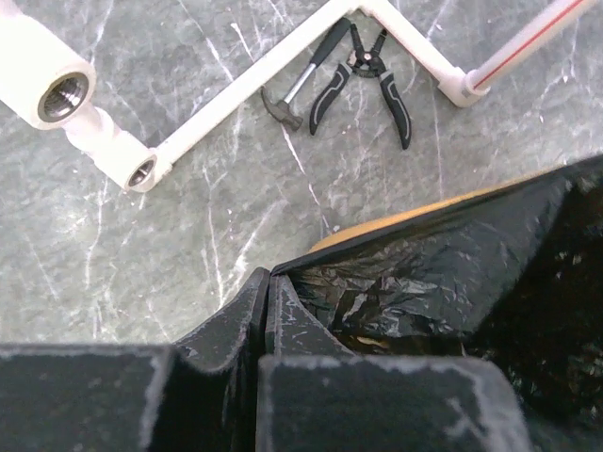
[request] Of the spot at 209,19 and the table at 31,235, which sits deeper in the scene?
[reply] spot at 209,19
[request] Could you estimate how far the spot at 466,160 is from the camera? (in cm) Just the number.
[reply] 53.5
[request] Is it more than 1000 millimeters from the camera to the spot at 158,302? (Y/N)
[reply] N
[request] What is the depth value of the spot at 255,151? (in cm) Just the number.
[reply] 49.1
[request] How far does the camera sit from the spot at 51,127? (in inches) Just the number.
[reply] 7.2
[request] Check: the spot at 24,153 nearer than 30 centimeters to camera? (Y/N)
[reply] N
